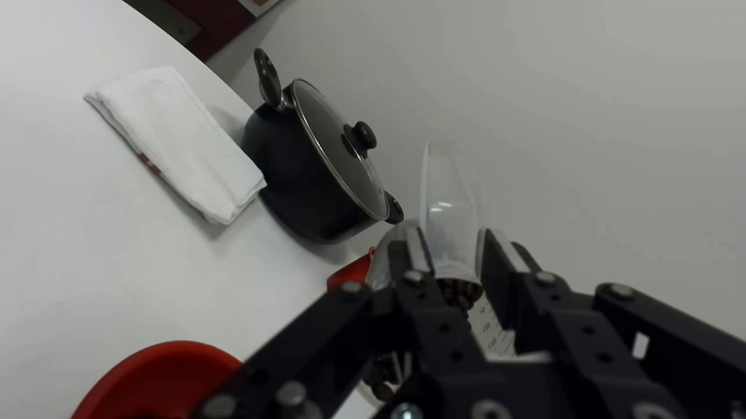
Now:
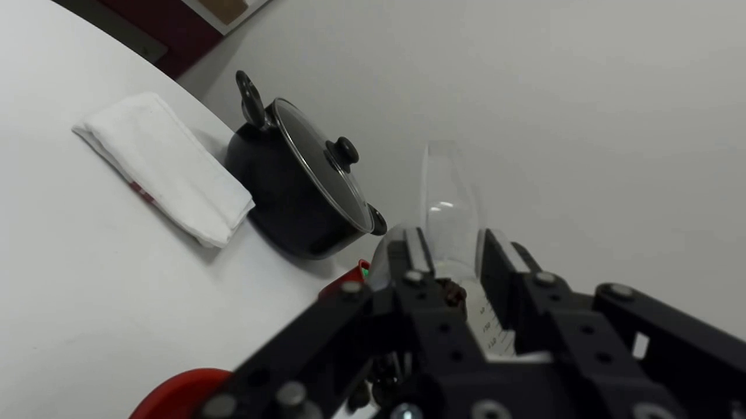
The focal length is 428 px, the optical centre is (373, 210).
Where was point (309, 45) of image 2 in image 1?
[339, 29]
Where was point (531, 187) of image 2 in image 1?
[559, 183]
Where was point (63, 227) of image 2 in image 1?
[63, 193]
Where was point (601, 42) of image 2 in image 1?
[645, 32]
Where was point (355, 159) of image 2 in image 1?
[373, 145]
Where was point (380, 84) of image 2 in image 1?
[408, 71]
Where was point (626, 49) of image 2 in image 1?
[672, 40]
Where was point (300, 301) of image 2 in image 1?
[308, 285]
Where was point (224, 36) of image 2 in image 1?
[256, 18]
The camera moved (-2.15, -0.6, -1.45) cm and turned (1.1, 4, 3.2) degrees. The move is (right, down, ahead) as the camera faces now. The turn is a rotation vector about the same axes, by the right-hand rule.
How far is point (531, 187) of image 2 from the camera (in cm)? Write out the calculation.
Same point in image 1: (559, 183)
Lens distortion: small
With the camera's turn undone = (559, 183) rotated by (-1.1, -4, -3.2) degrees = (523, 183)
Disparity in x = 523 − 531 = -8 px, too small to triangulate
Depth ≈ 86.7 cm
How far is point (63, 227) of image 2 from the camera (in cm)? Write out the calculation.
Same point in image 1: (63, 193)
Lens distortion: small
With the camera's turn undone = (63, 193) rotated by (-1.1, -4, -3.2) degrees = (15, 220)
Disparity in x = 15 − 63 = -48 px
Pixels from centre = 15 − 373 = -358 px
Depth = (focal length × move right − pixels from centre × move ahead) / disparity = (428 × (-2.15) − (-358) × (-1.45)) / (-48) = (-920.2 − 519.1) / (-48) = -1439.3 / (-48) = 30.0 cm
